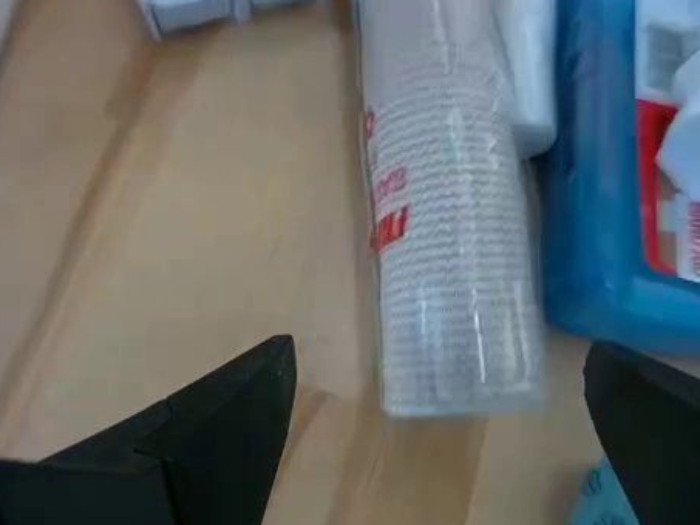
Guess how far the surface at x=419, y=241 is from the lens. approximately 5.5 inches
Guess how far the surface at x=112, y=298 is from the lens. approximately 6.3 inches
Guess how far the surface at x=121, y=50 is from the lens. approximately 7.0 inches
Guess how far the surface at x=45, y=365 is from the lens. approximately 6.0 inches
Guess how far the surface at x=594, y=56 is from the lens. approximately 6.6 inches
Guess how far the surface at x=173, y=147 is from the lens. approximately 6.8 inches
